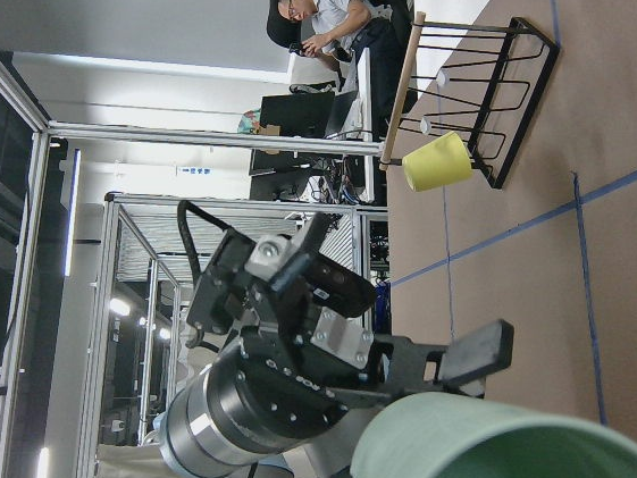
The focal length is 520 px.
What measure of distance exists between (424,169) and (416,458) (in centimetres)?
64.2

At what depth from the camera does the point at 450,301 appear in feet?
3.324

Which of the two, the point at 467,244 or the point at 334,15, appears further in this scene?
the point at 334,15

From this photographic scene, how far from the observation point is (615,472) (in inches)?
6.23

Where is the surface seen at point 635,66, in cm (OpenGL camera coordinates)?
(32.9, 18.0, -54.3)

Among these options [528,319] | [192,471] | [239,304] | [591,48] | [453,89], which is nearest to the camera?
[239,304]

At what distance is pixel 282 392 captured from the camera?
32.5 cm

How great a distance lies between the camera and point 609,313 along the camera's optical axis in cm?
57.8

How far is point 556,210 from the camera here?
677mm

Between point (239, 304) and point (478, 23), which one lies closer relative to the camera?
point (239, 304)

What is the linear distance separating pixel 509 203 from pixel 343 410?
1.849ft

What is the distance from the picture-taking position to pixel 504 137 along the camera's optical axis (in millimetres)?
810

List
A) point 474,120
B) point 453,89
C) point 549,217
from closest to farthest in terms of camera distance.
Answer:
point 549,217
point 474,120
point 453,89

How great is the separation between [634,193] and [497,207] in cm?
29.1

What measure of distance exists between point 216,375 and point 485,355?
168 millimetres

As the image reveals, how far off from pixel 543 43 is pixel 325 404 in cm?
59.9

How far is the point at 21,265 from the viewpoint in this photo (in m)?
1.259

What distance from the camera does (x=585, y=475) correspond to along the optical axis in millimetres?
165

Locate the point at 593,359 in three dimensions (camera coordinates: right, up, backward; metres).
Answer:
(0.313, -0.137, -0.602)

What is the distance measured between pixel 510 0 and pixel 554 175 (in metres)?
0.314

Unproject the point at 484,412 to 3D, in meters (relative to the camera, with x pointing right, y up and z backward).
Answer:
(0.045, -0.048, -0.145)

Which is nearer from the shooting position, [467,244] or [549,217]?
[549,217]

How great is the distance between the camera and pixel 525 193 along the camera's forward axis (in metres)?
0.751
